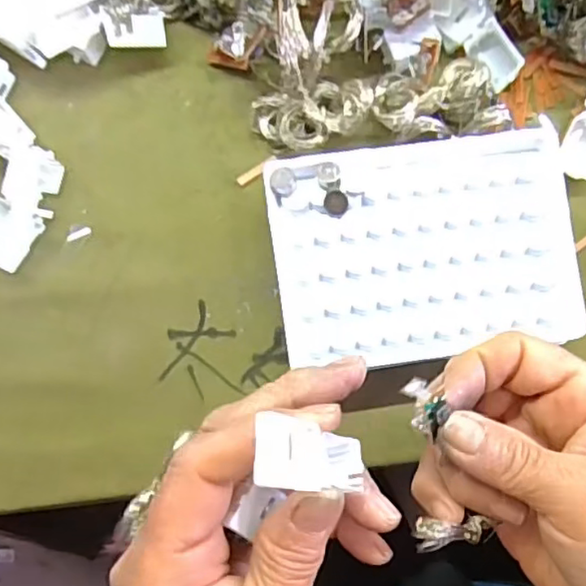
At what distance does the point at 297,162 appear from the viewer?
0.972 ft

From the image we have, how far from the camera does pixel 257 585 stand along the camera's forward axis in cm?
18.4

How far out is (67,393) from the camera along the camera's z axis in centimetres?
31.3

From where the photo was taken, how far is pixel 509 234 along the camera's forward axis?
0.277 m

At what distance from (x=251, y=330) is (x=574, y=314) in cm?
14.9

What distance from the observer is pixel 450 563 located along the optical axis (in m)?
0.356

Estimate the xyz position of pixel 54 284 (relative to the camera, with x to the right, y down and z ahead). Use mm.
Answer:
(-104, 2, 328)

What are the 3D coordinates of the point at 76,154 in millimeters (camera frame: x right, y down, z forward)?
(-93, -57, 344)

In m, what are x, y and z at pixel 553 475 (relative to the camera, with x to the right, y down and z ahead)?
(0.085, 0.059, 0.183)

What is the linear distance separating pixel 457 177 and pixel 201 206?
12.0 cm

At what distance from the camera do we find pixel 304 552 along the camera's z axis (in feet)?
0.604

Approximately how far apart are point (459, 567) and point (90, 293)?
25.4cm

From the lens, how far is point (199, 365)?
1.008ft

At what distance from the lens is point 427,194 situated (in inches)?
11.34

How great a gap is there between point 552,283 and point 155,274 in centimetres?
18.2

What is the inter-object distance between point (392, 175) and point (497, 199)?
48 millimetres

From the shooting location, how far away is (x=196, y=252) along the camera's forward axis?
318mm
